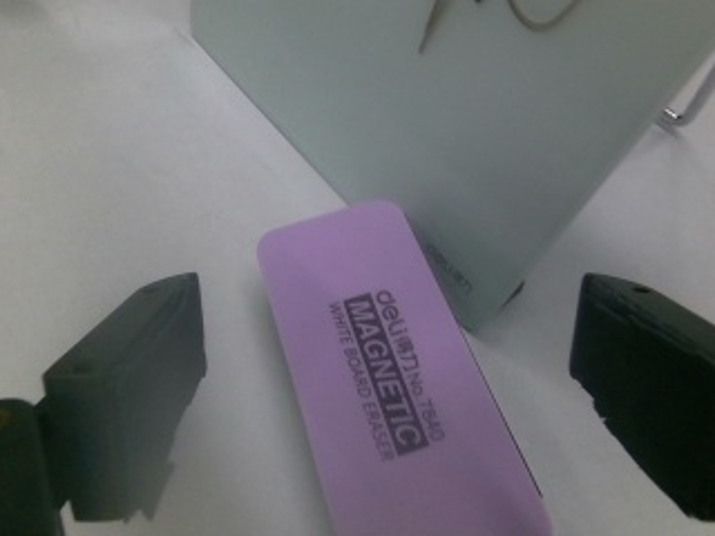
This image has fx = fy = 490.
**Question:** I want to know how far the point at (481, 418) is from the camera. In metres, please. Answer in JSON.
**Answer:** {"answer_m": 0.126}

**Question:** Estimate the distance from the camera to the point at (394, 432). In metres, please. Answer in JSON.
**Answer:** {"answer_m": 0.125}

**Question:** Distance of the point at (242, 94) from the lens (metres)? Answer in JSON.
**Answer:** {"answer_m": 0.231}

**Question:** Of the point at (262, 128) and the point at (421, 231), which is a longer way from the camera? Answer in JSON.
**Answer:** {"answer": "point at (262, 128)"}

